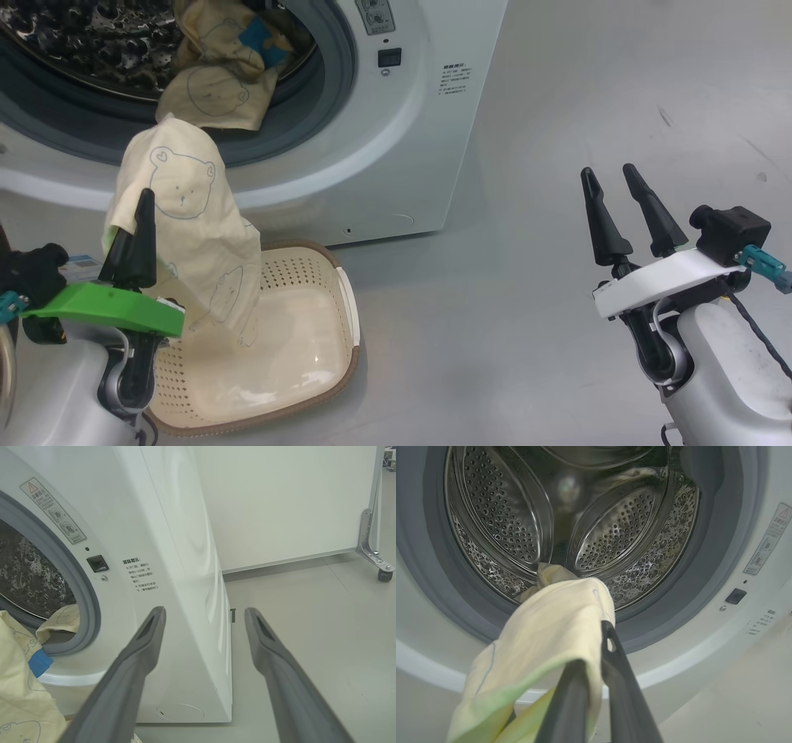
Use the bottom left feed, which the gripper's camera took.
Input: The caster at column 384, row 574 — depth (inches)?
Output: Around 27.1 inches.
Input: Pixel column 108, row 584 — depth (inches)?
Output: Around 10.4 inches.
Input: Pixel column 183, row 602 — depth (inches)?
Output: Around 10.2 inches.
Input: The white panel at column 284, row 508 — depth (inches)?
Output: Around 27.8 inches.
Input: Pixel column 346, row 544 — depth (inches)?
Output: Around 30.5 inches.
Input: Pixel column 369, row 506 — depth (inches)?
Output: Around 27.3 inches.
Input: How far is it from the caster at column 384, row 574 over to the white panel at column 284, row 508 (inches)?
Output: Around 16.3 inches.
